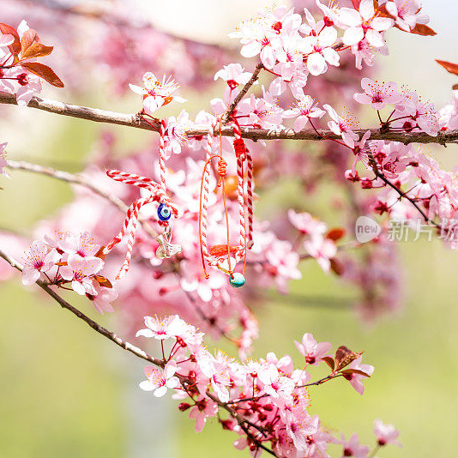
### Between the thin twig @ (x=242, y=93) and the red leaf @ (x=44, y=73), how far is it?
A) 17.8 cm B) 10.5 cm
B)

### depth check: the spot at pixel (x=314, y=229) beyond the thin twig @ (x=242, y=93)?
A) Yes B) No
A)

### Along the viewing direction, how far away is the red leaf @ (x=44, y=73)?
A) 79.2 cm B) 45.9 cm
B)

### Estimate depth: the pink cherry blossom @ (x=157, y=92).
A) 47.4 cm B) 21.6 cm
A)

